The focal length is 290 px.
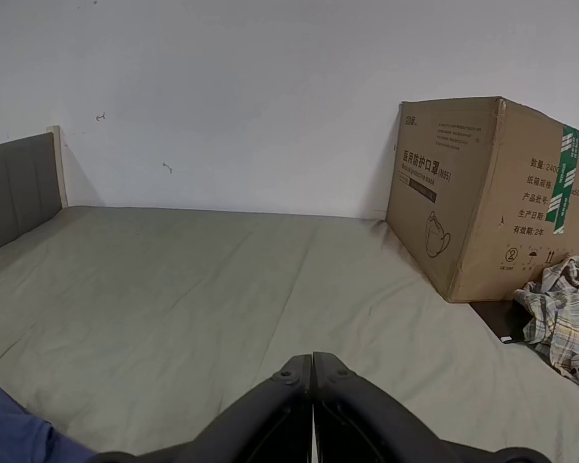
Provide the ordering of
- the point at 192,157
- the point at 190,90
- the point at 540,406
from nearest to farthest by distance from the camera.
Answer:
the point at 540,406 < the point at 190,90 < the point at 192,157

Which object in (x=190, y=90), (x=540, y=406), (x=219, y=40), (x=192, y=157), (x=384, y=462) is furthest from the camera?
(x=192, y=157)

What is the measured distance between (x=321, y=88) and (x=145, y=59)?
28.51 inches

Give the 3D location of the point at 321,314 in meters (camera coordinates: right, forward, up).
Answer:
(0.064, 0.577, -0.172)

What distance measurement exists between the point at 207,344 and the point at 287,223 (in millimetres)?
643

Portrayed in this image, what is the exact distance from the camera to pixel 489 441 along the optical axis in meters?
0.278

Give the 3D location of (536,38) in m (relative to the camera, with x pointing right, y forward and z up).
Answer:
(1.111, 0.782, 0.912)

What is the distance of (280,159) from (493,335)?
0.921m

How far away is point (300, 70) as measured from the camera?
37.83 inches

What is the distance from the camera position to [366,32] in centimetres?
88.7

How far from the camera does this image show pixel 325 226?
1060 millimetres

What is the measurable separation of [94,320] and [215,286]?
28.4 cm

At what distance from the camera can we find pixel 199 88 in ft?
3.260

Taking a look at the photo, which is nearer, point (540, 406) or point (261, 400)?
point (261, 400)

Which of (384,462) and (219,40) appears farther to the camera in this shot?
(219,40)

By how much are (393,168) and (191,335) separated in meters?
0.960

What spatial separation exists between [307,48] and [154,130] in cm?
67.9

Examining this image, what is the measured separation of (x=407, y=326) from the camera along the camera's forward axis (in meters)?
0.541

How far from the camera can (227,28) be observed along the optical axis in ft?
2.950

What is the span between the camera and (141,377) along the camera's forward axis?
0.387 meters

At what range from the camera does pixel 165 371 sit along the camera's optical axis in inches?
16.10

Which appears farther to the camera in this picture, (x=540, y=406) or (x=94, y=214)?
(x=94, y=214)

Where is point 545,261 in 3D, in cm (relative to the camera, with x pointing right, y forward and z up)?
(69.4, 57.3, -8.4)
